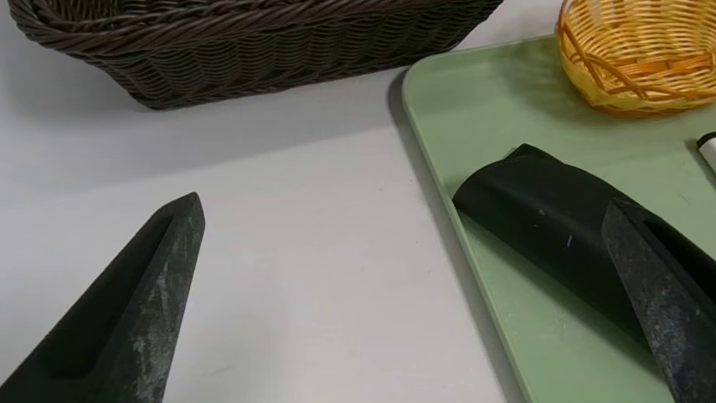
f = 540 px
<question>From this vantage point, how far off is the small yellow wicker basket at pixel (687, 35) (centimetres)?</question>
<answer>40.1 cm</answer>
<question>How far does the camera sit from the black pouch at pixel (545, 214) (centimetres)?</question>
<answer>29.0 cm</answer>
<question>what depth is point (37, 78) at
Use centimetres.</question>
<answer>36.6 cm</answer>
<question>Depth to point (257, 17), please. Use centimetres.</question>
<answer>26.8 cm</answer>
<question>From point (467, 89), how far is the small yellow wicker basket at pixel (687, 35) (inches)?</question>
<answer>6.8 in</answer>
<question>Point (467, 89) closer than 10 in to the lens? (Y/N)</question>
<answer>N</answer>
